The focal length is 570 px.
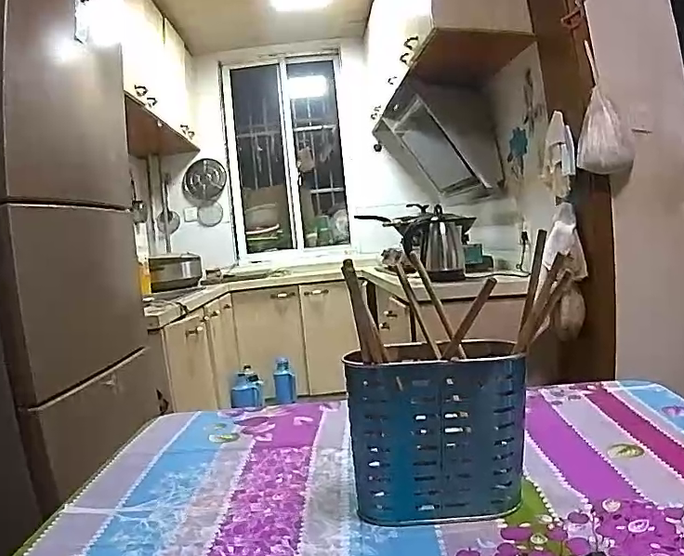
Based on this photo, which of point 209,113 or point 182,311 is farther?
point 209,113

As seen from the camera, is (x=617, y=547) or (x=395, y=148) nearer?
(x=617, y=547)

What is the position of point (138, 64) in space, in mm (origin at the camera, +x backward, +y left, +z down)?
(-2308, 875, -978)

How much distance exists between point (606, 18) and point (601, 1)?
0.060 m

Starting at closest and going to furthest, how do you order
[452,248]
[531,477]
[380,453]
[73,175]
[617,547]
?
[617,547], [380,453], [531,477], [73,175], [452,248]

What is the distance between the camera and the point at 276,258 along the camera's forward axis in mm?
3767

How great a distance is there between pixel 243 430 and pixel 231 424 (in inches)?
1.63

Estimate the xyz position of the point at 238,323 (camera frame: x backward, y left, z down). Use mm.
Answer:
(-3260, 596, 253)

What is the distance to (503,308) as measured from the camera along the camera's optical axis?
6.046 feet

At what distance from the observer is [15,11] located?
0.839 m

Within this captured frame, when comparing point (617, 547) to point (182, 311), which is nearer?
point (617, 547)

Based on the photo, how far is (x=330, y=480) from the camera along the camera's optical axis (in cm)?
55.4

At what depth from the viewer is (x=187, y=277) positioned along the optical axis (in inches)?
128.19

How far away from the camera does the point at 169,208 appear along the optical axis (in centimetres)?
360.2

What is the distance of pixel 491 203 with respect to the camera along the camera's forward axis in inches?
102.35

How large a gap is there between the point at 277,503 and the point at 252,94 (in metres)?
3.593

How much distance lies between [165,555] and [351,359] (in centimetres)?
23.2

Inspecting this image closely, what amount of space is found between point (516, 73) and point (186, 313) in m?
1.590

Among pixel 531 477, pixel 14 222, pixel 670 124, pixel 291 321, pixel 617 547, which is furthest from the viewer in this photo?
pixel 291 321

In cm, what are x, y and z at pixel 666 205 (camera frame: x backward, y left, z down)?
(-157.0, -99.8, -26.6)

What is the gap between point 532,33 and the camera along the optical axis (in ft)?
5.934

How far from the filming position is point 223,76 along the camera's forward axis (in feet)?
12.075

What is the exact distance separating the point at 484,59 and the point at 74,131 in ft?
5.341
